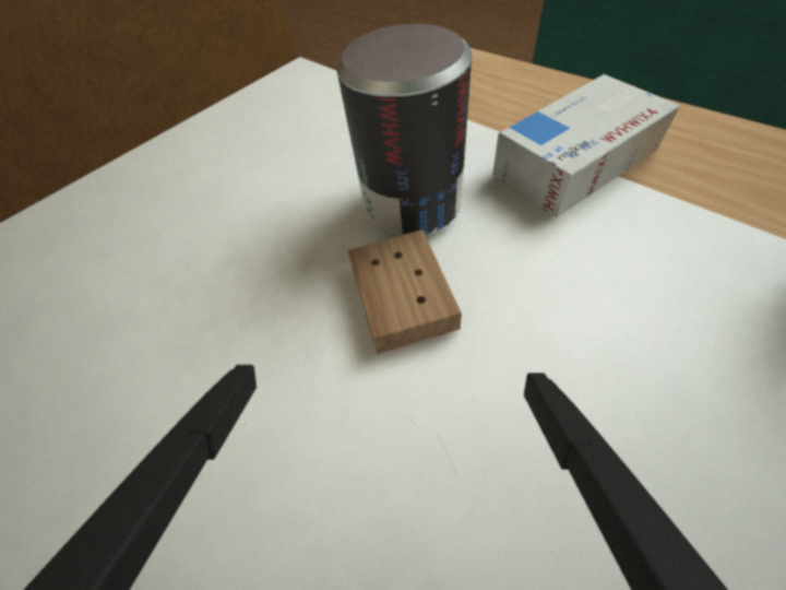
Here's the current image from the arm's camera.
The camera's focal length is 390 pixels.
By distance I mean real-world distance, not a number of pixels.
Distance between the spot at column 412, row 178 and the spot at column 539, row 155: 94 millimetres
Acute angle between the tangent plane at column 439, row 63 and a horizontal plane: 0 degrees
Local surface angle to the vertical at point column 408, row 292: 90 degrees
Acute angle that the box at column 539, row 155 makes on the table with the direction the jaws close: 37 degrees
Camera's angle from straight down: 35 degrees
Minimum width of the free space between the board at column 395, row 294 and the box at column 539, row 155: 89 millimetres
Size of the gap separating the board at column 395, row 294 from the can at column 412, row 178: 7 millimetres
